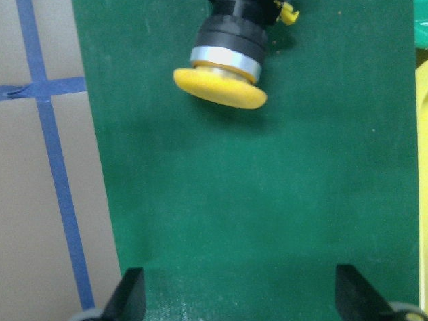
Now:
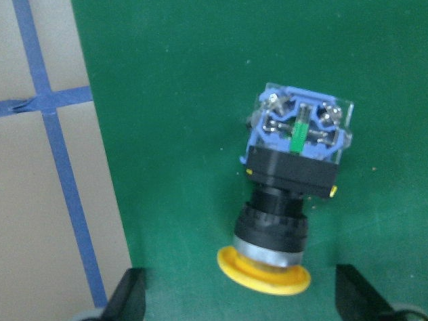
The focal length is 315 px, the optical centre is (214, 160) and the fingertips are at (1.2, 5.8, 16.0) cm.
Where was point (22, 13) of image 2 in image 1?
[22, 2]
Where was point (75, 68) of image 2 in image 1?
[71, 59]
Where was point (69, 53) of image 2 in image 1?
[66, 43]
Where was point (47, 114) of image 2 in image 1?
[41, 101]
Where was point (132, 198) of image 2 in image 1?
[120, 177]
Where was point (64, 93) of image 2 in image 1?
[59, 82]
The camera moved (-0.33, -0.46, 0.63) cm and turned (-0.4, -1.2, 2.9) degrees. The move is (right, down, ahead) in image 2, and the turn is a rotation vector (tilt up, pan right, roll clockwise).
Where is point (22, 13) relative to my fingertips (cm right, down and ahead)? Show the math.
Same point in image 1: (22, 2)
Lens distortion: small
Corrected for the turn = (22, 2) rotated by (0.4, 1.2, -2.9) degrees = (23, 11)
Disparity in y = 11 - 13 = -2 px, too small to triangulate
Depth ≈ 19.6 cm
Right of the camera ≈ -12.1 cm
Down from the camera ≈ -9.2 cm
Offset = (right, down, depth) - fingertips = (-12.1, -9.2, 19.6) - (1.2, 5.8, 16.0) = (-13.3, -15.0, 3.6) cm
Between the fingers? no
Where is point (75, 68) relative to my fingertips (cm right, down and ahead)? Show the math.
Same point in image 1: (71, 59)
Lens distortion: small
Corrected for the turn = (71, 59) rotated by (0.4, 1.2, -2.9) degrees = (74, 65)
Disparity in y = 65 - 68 = -3 px, too small to triangulate
Depth ≈ 20.1 cm
Right of the camera = (x - centre x) * depth / focal length = (75 - 214) * 20.1 / 315 = -8.9 cm
Down from the camera = (y - centre y) * depth / focal length = (68 - 160) * 20.1 / 315 = -5.9 cm
Offset = (right, down, depth) - fingertips = (-8.9, -5.9, 20.1) - (1.2, 5.8, 16.0) = (-10.1, -11.7, 4.1) cm
Between the fingers? no
